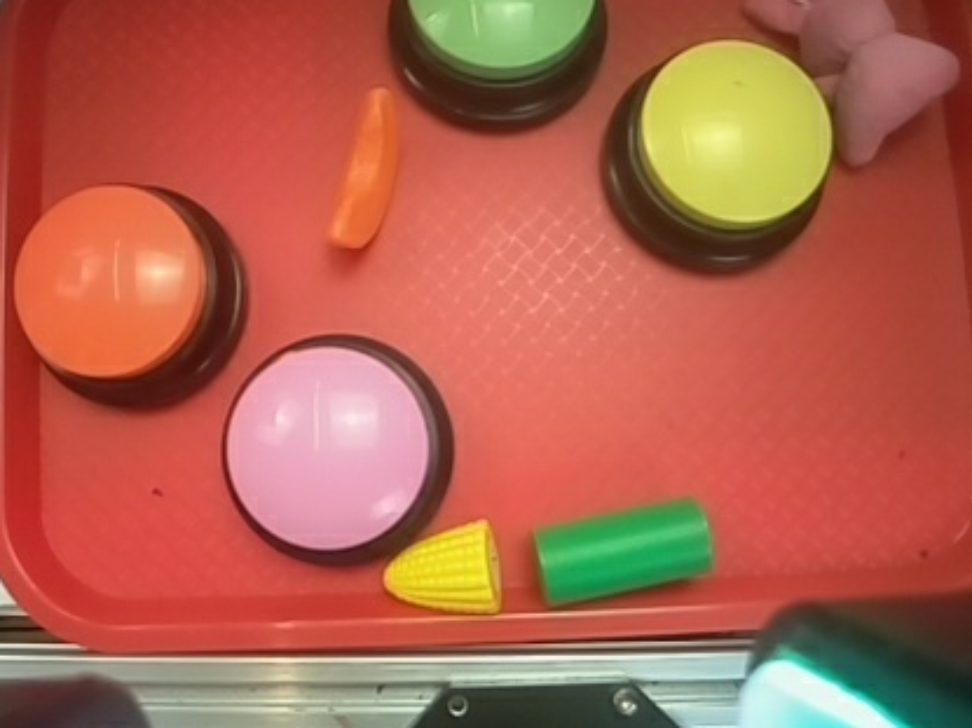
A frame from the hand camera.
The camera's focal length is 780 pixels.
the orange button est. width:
7.3cm
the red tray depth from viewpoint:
31.3cm
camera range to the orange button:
28.1cm
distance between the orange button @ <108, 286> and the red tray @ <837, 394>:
28.8cm
